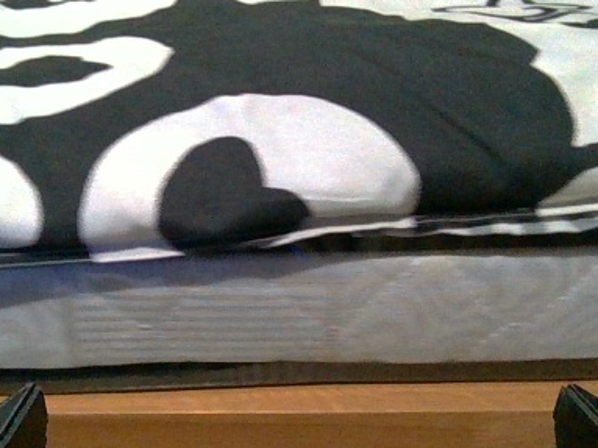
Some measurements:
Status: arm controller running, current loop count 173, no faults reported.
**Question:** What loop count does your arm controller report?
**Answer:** 173 loops

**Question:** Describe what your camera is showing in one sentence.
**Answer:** Black and white patterned fabric lies on top of what looks like a pale grey mattress, with a strip of orange-brown wood below and dark gripper tips in the two bottom corners.

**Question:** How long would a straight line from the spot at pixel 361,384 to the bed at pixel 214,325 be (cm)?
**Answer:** approx. 6.5cm

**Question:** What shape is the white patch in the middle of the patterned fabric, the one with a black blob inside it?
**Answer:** Rounded, like a dome

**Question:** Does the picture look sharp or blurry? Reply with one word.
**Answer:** Blurry

